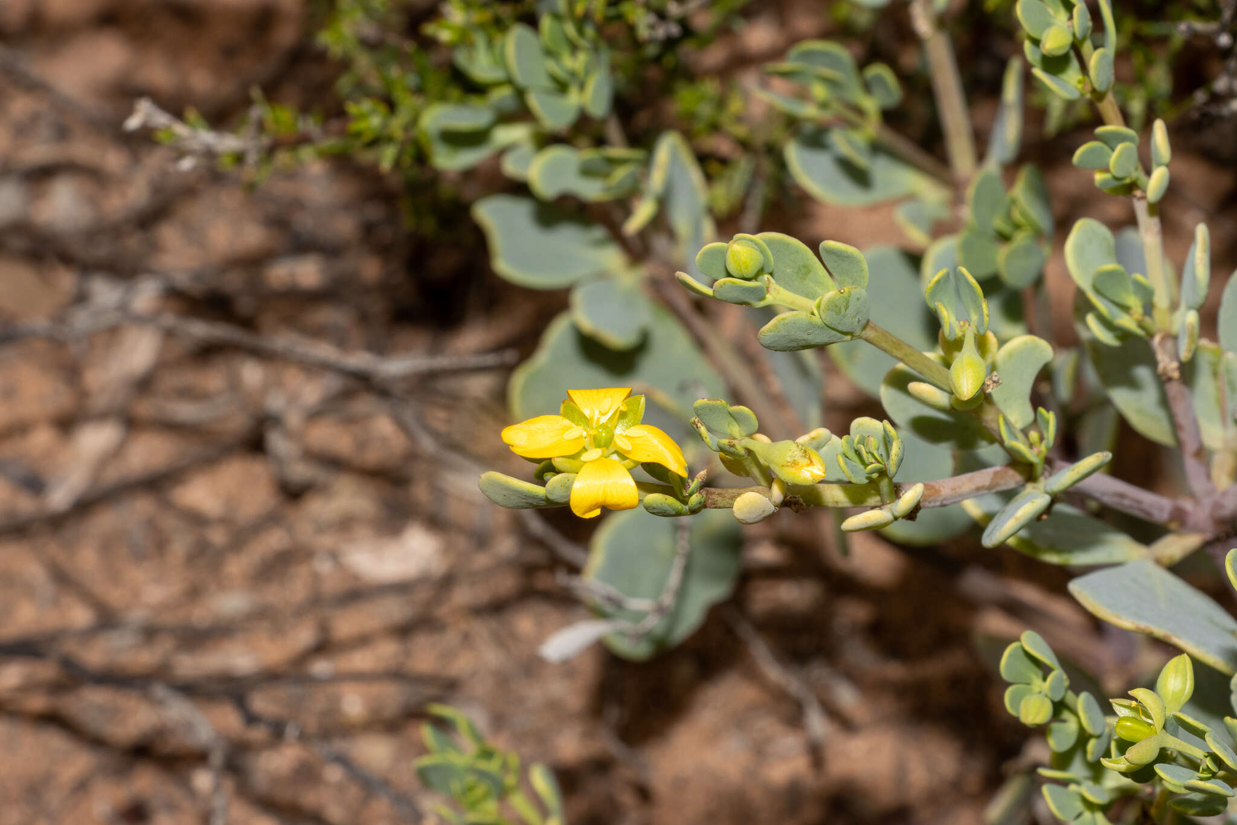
required jaw opening for the yellow flower:
3 cm
straight-line distance the branching stem near column 1182, row 417 to the yellow flower near column 599, row 446:
12 cm
3D dist the plant stem near column 868, row 491 to the yellow petal near column 543, row 437:
5 cm
depth at the branching stem near column 1182, row 417:
26 cm
